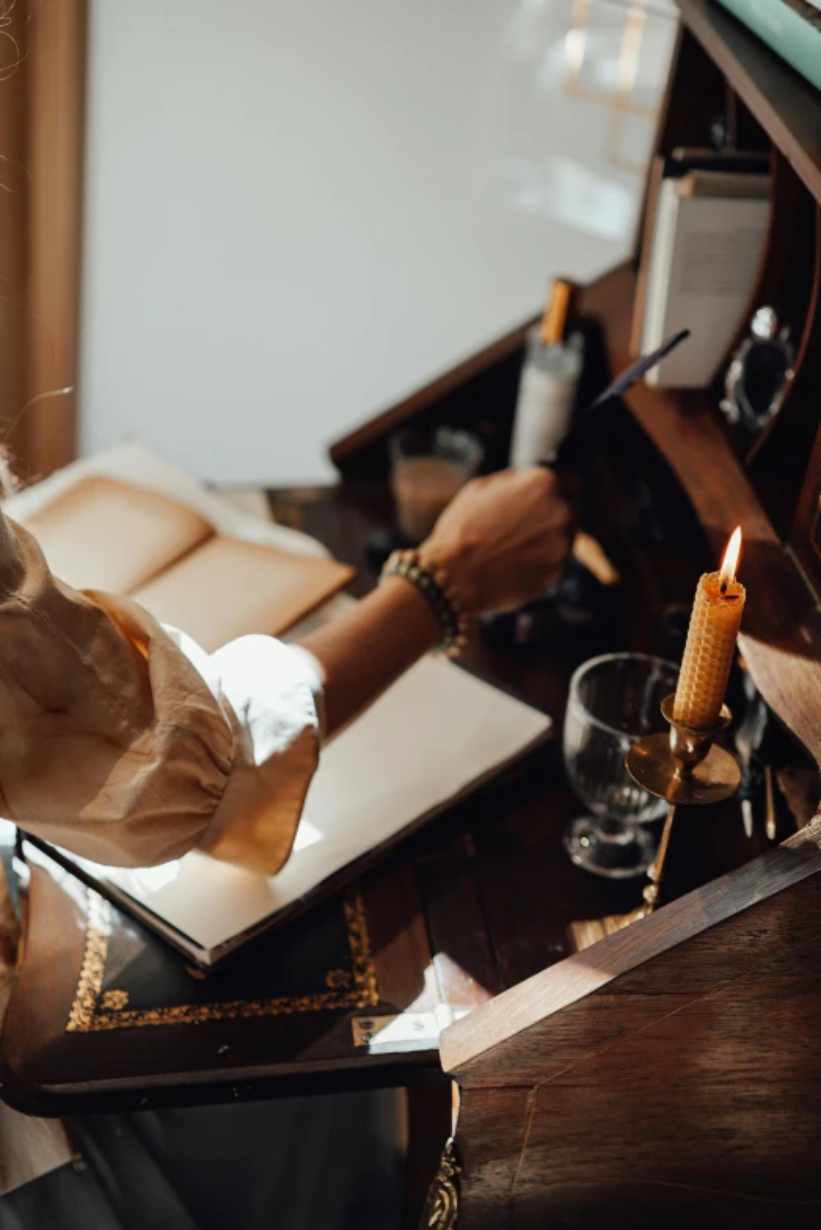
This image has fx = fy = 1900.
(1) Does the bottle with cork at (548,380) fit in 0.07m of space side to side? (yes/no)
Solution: Yes.
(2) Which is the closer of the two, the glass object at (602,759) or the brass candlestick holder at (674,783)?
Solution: The brass candlestick holder.
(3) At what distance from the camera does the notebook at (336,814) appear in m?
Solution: 1.167m.
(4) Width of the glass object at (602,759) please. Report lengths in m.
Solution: 0.066m.
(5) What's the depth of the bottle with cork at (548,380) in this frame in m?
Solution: 1.415m.
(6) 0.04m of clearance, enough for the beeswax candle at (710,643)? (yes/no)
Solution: Yes.
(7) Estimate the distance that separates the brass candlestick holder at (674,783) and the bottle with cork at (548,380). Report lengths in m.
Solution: 0.496m.
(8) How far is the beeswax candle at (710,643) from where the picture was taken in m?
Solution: 0.947m.
